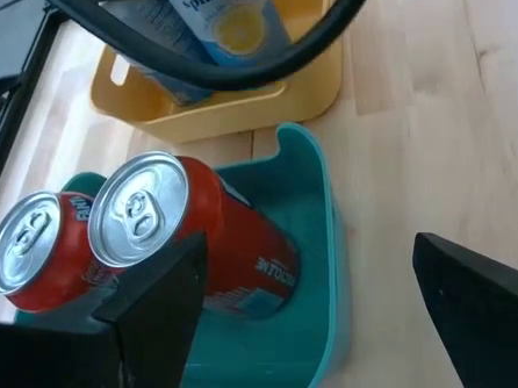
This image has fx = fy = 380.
After a quarter turn to the right, which edge would the silver soda can at (144, 12) be closer to, the top or bottom?
top

Gust hitting the silver soda can at (144, 12) on its centre-facing side: would it move right or left in the photo?
left

A helper must lay a rope straight from the camera to one object. Which requires the shortest rope, the silver soda can at (144, 12) or the red can at (165, 200)?
the red can

After mirroring the image top-to-bottom, which would appear higher, the red can at (165, 200) or the silver soda can at (144, 12)?
the red can

